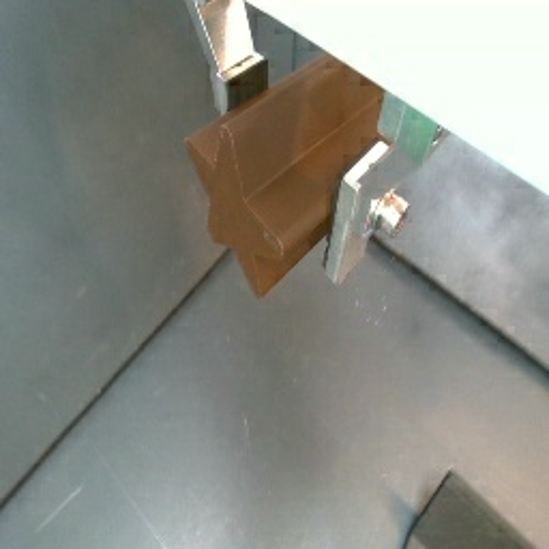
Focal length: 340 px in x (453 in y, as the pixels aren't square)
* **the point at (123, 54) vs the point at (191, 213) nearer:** the point at (123, 54)
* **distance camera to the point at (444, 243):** 28.8 centimetres
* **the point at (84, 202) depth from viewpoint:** 22.6 centimetres
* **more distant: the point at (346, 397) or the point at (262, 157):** the point at (346, 397)
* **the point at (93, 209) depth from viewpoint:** 23.0 centimetres
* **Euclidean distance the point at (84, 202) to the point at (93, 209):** 0.6 centimetres
